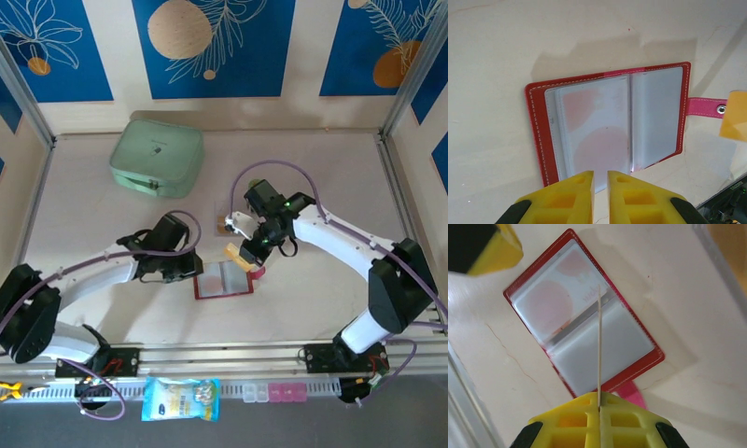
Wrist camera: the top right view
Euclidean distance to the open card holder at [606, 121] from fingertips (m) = 0.059
